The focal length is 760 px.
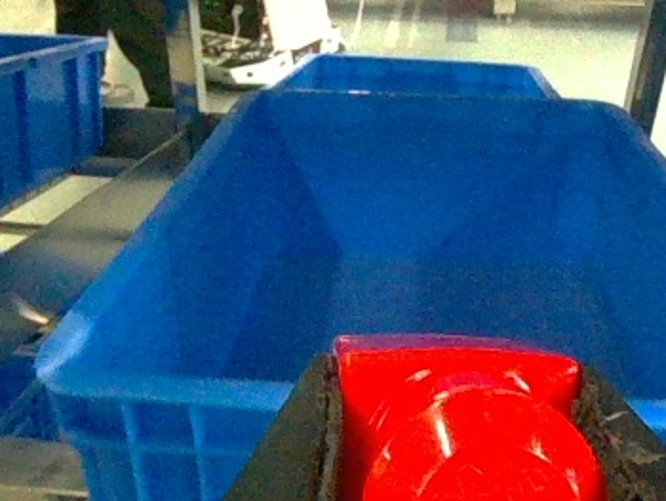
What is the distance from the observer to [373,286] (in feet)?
2.275

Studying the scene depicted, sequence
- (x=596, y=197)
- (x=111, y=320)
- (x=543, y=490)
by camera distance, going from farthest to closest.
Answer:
1. (x=596, y=197)
2. (x=111, y=320)
3. (x=543, y=490)

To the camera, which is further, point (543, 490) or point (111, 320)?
point (111, 320)

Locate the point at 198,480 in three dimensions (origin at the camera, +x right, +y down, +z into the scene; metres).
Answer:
(-0.052, 0.090, 0.305)

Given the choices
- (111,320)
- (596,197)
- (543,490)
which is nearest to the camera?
(543,490)

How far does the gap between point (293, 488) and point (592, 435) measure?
0.032 meters

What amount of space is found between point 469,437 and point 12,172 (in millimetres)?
916

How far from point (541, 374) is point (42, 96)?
96.9 centimetres

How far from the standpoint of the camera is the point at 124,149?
1.184 m

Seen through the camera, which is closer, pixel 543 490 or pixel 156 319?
pixel 543 490

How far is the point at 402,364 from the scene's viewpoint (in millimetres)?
90

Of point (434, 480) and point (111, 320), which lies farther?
point (111, 320)

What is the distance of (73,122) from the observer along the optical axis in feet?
3.452

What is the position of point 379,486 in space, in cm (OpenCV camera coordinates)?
(0.5, 2.4, 7.9)

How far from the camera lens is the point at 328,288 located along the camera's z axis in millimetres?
686

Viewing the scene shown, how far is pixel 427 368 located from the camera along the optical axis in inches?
3.55

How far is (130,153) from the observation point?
118.3 cm

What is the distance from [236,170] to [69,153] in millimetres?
549

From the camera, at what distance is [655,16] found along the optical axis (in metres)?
0.990

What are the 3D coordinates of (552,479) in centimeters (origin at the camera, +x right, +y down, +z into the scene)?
(2.1, 2.2, 7.4)

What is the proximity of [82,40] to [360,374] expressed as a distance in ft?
3.471

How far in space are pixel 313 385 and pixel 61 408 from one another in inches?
9.56

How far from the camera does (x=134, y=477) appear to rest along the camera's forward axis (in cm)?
30.7
